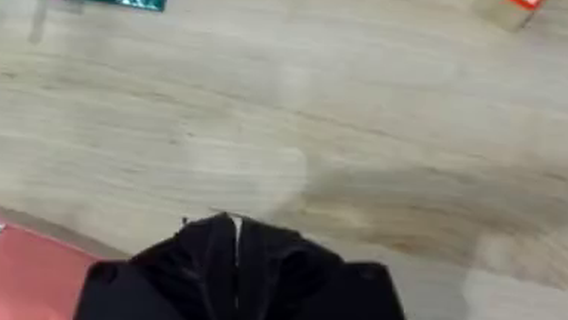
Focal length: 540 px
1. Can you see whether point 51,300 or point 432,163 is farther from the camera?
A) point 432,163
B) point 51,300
A)
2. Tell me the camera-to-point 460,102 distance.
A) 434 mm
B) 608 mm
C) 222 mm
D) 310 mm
D)
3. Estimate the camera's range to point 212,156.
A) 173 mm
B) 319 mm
B)
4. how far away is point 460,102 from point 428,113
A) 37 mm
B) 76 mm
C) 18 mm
C)
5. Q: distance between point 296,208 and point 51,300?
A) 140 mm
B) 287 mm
A)
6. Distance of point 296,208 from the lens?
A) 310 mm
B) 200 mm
A)
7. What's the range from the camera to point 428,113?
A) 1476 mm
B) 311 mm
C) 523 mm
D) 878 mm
B)
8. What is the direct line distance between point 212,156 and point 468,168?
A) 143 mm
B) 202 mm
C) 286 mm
A)
